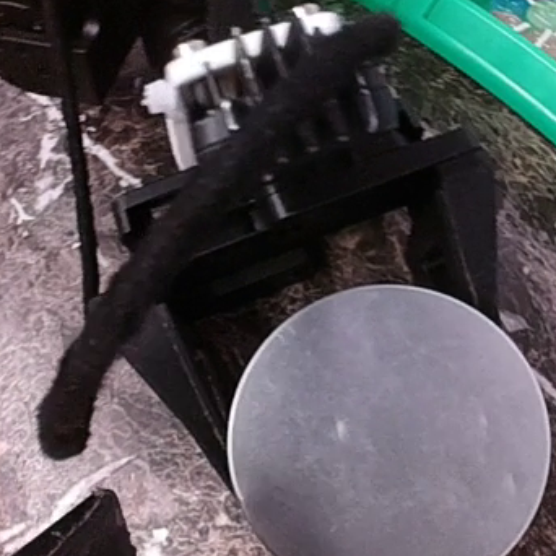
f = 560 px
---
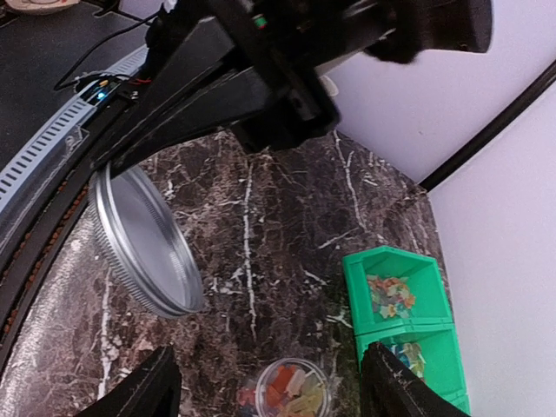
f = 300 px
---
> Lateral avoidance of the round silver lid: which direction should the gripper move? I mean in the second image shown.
Right
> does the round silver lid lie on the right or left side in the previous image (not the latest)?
Right
